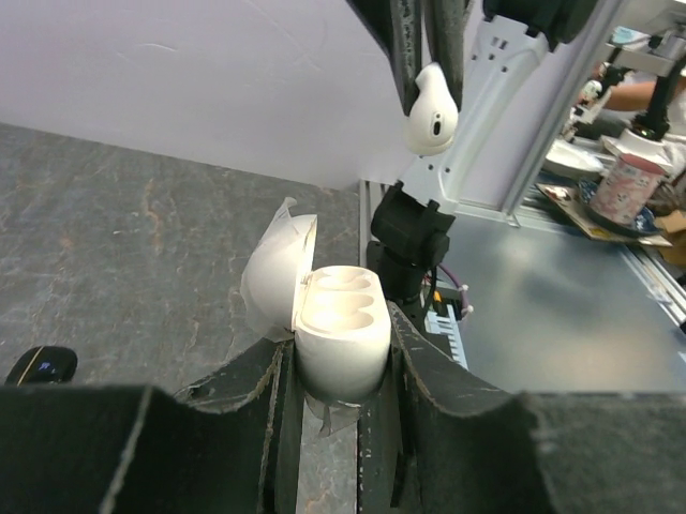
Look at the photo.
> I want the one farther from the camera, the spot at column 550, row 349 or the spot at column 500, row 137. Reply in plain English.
The spot at column 500, row 137 is further away.
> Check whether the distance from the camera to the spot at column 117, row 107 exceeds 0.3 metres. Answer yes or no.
yes
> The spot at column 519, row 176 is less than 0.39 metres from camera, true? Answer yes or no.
no
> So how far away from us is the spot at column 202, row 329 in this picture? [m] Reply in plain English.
Around 0.45 metres.
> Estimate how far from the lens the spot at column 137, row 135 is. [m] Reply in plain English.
Roughly 0.75 metres.
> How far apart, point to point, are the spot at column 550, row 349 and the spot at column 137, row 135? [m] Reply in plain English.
The distance is about 0.75 metres.
